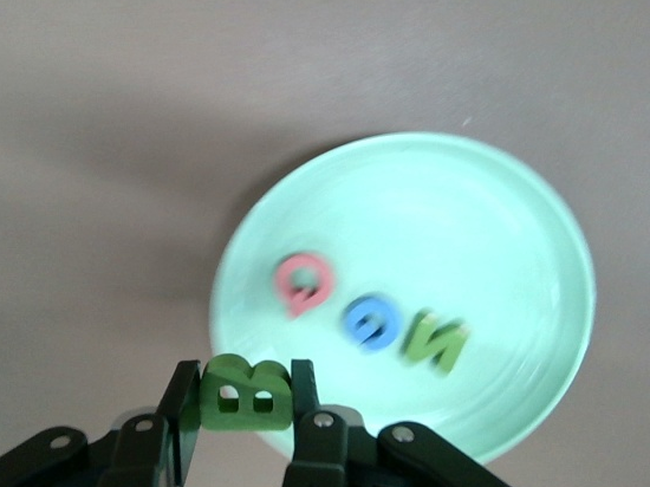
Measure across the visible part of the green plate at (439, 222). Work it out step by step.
Real size ≈ 19.1 cm
Edges: (259, 201), (579, 364)
Size in the image = sqrt((579 - 259)^2 + (364 - 201)^2) = 359 px
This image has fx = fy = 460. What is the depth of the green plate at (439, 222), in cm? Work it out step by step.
Depth = focal length * real size / size in the image = 460 * 19.1 / 359 = 24.5 cm
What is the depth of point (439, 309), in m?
0.26
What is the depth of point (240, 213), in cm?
25.5
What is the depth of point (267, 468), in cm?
28.9
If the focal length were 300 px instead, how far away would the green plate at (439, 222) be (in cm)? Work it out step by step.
Depth = focal length * real size / size in the image = 300 * 19.1 / 359 = 16.0 cm
